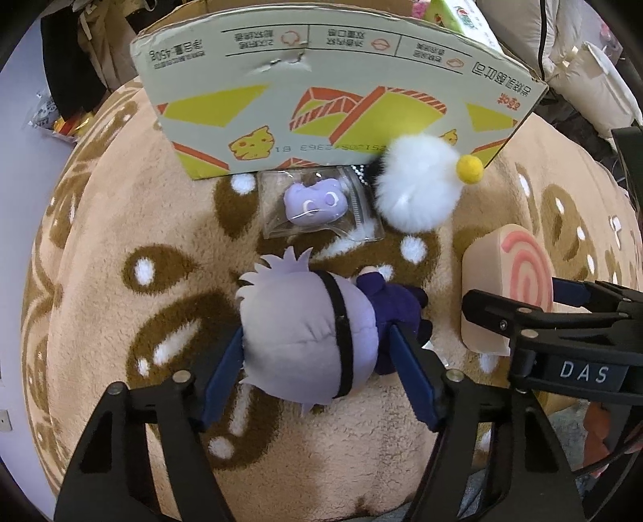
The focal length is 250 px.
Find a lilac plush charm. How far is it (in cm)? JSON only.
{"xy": [320, 203], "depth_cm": 15.0}
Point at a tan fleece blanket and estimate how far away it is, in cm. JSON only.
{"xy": [141, 252], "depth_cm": 14.0}
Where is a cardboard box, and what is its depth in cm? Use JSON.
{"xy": [273, 86], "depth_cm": 9.6}
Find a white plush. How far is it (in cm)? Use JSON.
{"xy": [418, 185], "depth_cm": 11.9}
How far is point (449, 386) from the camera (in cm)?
6.6
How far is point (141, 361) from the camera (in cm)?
12.2
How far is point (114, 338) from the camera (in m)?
0.12
